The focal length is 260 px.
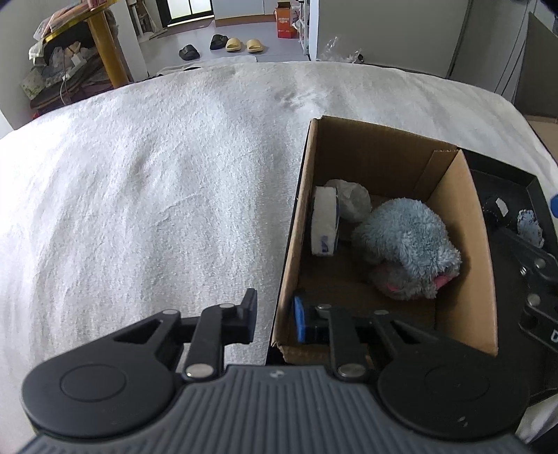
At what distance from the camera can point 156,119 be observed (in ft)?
1.255

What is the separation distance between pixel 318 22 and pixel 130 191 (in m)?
1.246

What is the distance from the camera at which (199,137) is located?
0.348m

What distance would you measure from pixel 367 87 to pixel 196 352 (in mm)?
487

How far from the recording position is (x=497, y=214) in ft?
0.779

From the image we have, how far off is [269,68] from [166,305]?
457 millimetres

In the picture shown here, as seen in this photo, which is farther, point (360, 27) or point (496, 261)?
point (360, 27)

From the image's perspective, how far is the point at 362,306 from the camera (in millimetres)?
208

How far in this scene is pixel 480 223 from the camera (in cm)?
15.1

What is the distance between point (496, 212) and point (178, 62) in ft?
6.119

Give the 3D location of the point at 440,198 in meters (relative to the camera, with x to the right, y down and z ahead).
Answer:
(0.163, -0.034, 0.219)

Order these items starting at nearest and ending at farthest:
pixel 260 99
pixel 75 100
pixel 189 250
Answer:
1. pixel 189 250
2. pixel 260 99
3. pixel 75 100

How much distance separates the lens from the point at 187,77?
440 millimetres

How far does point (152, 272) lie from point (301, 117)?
0.960 ft

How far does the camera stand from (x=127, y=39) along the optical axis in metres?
0.971

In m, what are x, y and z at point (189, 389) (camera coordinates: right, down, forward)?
(-0.021, 0.037, 0.051)

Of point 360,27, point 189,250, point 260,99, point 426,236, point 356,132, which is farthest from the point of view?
point 360,27

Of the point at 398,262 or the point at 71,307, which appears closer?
the point at 398,262

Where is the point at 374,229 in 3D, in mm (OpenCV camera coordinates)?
(72, -2, 182)

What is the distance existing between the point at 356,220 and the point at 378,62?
1405mm

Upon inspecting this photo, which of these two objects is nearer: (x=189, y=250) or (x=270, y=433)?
(x=270, y=433)

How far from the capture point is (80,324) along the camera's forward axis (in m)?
0.213

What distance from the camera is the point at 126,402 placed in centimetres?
4.2
